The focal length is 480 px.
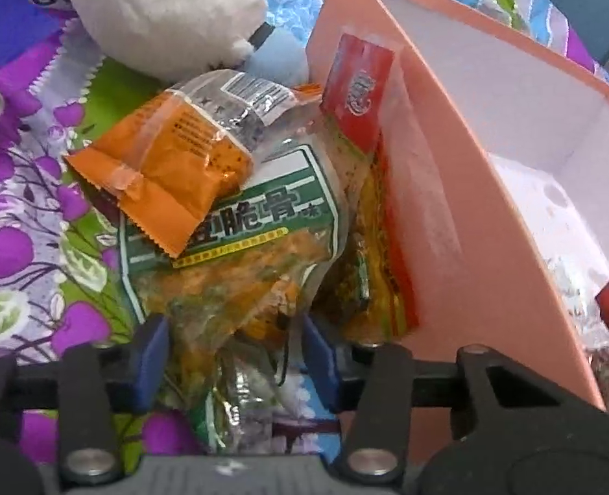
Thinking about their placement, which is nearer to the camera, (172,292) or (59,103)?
(172,292)

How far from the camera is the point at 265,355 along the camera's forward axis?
17.2 centimetres

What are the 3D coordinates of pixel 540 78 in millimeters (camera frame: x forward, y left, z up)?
(371, -214, 141)

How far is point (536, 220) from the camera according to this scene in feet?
1.25

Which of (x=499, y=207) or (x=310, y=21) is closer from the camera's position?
(x=499, y=207)

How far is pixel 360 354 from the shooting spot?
0.328 ft

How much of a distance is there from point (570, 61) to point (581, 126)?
0.08 meters

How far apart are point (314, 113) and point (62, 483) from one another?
211 millimetres

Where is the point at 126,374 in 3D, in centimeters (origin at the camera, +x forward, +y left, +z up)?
(8.9, 3.4, -2.6)

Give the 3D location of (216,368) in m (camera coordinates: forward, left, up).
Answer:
(0.162, 0.030, -0.042)

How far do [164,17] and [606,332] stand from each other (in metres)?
0.30

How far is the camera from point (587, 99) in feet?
1.28

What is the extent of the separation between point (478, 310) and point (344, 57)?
159mm

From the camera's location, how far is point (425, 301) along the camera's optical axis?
0.497 feet

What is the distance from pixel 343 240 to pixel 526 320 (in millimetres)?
94

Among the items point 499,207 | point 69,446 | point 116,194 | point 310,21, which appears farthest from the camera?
point 310,21

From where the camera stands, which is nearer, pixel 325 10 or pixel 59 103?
pixel 59 103

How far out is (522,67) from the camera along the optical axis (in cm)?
36.2

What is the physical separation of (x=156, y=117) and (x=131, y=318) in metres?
0.10

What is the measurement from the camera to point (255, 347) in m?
0.17

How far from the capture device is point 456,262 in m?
0.14

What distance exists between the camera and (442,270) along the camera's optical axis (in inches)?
5.75

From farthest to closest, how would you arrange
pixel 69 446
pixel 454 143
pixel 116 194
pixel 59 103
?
pixel 59 103 > pixel 116 194 > pixel 454 143 > pixel 69 446
